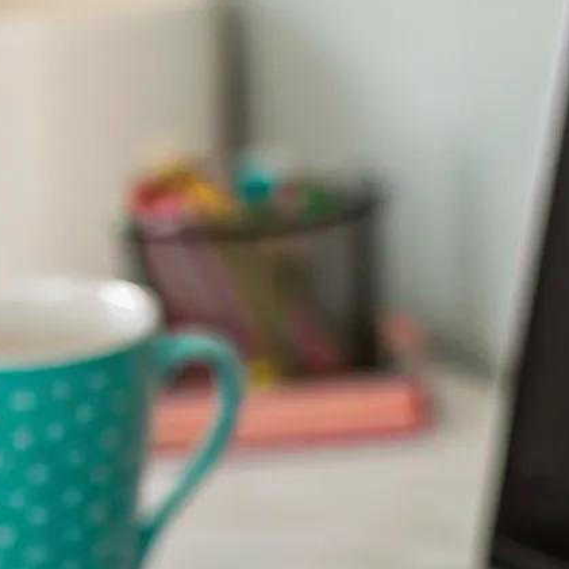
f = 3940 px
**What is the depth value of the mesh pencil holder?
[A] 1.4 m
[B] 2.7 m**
[A]

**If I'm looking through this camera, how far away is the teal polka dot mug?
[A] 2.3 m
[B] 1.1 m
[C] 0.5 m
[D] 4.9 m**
[B]

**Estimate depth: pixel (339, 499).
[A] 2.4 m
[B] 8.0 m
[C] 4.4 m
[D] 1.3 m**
[D]

